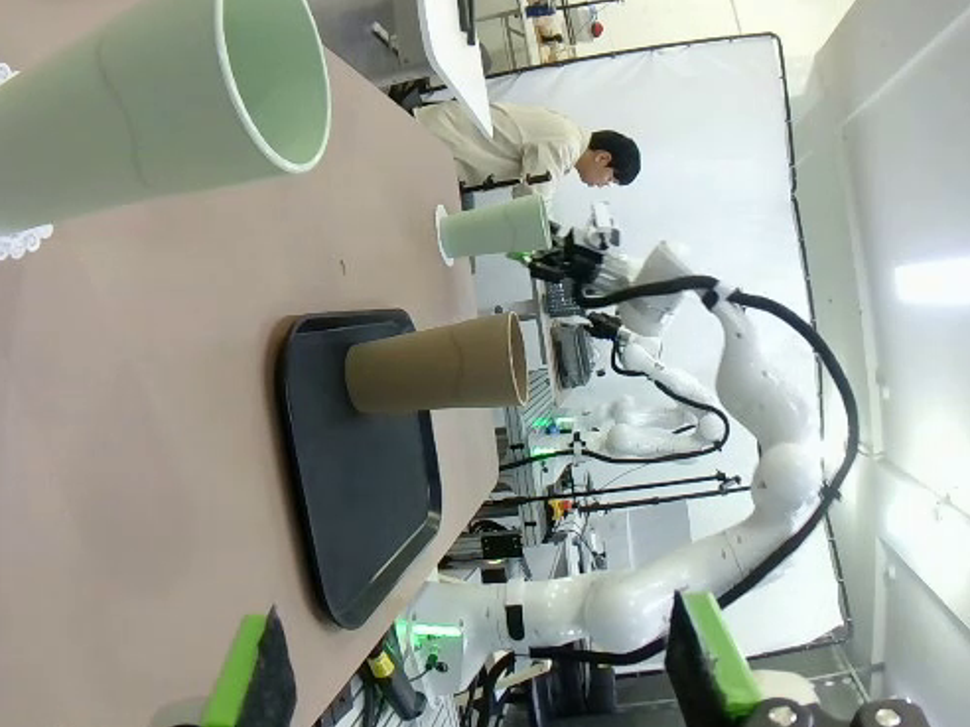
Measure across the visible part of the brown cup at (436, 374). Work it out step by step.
True size ≈ 6.9 cm
Opposite edges: (432, 329), (439, 408)
Size in pixels = sqrt((439 - 432)^2 + (408 - 329)^2) = 79 px
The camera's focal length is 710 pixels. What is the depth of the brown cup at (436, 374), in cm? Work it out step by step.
Depth = focal length * true size / size in pixels = 710 * 6.9 / 79 = 62.0 cm
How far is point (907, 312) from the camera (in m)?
3.215
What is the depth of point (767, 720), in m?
0.085
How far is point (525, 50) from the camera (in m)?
3.754
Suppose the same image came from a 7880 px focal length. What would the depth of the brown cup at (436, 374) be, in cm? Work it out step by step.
Depth = focal length * true size / size in pixels = 7880 * 6.9 / 79 = 688.3 cm
